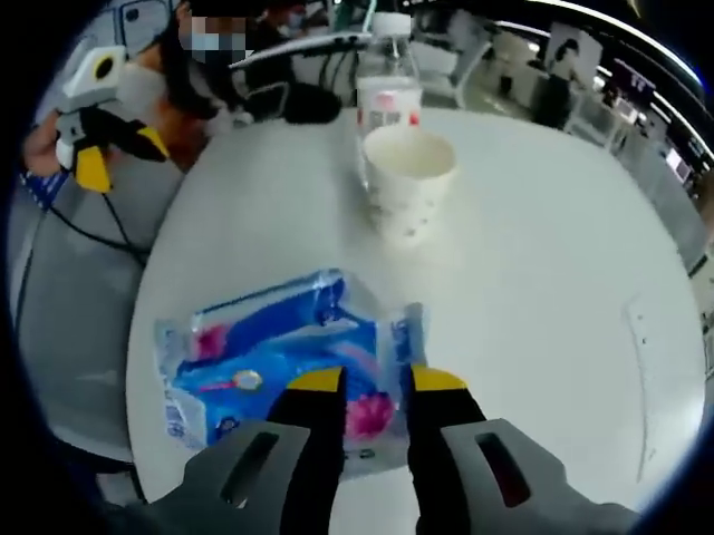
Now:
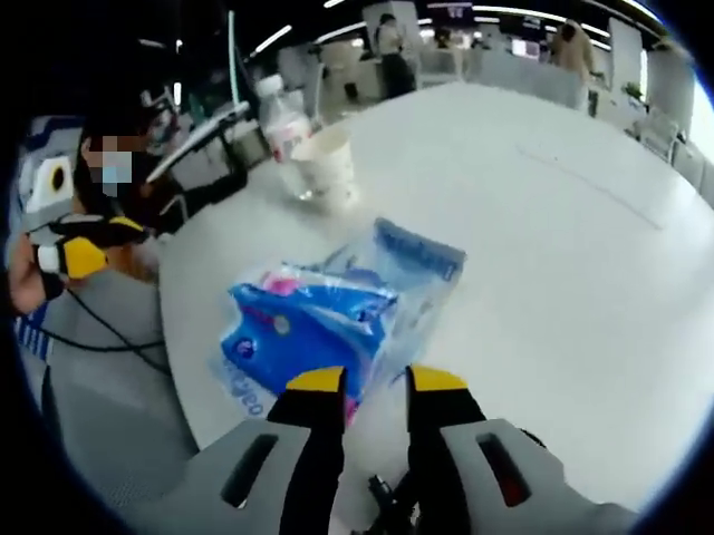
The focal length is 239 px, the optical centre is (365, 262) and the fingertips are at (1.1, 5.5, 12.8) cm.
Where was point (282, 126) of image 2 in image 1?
[379, 89]
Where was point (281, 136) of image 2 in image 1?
[372, 101]
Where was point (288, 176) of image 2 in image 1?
[360, 154]
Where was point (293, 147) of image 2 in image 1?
[380, 126]
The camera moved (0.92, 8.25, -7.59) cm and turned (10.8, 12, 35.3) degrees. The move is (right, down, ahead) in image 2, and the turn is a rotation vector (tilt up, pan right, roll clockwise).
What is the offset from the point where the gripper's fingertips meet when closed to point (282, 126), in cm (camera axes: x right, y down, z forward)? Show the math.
In image 1: (379, 89)
Lens distortion: too large to triangulate
Depth by eye ≈ 23.2 cm
Right of the camera ≈ -9.7 cm
Down from the camera ≈ -15.9 cm
From the fingertips = (right, down, depth) − fingertips = (-9.7, -15.9, 23.2) − (1.1, 5.5, 12.8) = (-10.8, -21.4, 10.4) cm
Between the fingers? no
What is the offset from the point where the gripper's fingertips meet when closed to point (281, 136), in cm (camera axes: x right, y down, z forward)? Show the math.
In image 1: (372, 101)
Lens distortion: too large to triangulate
Depth by eye ≈ 23.8 cm
Right of the camera ≈ -9.8 cm
Down from the camera ≈ -14.8 cm
From the fingertips = (right, down, depth) − fingertips = (-9.8, -14.8, 23.8) − (1.1, 5.5, 12.8) = (-10.9, -20.3, 11.0) cm
Between the fingers? no
